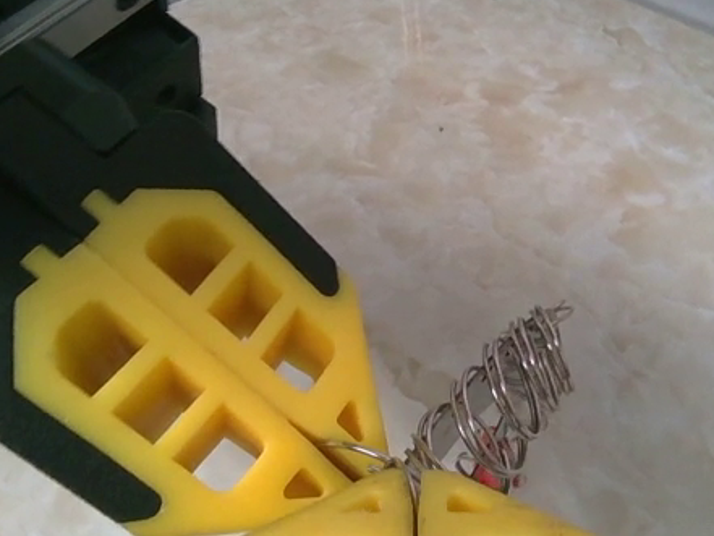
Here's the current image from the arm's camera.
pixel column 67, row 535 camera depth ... 31.3 cm.
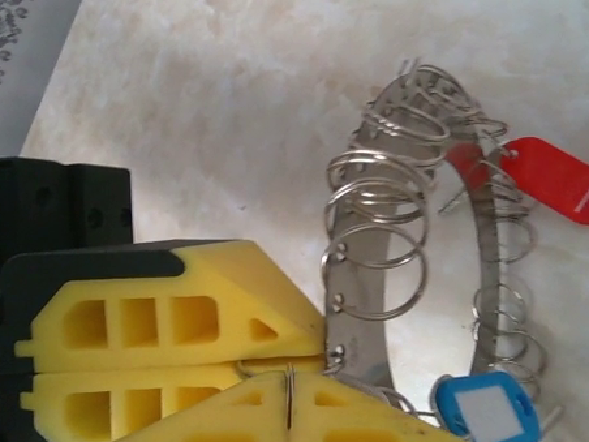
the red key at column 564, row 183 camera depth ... 21.0 cm.
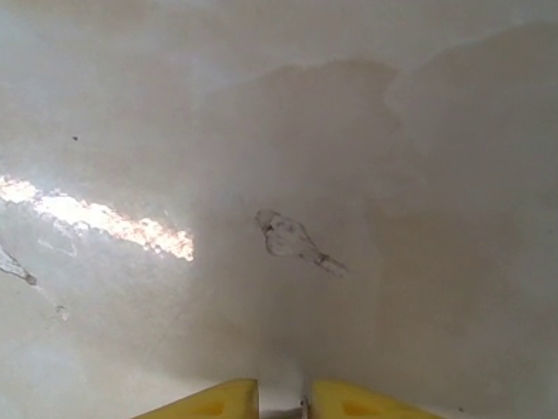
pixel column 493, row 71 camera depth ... 7.8 cm.
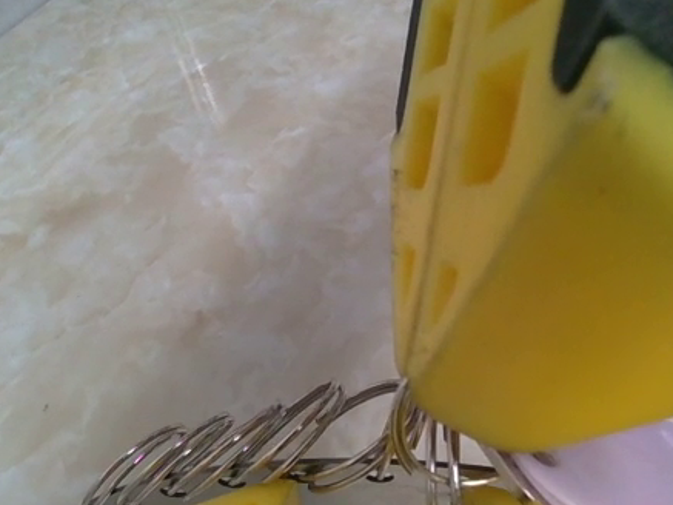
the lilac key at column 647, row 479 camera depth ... 7.3 cm.
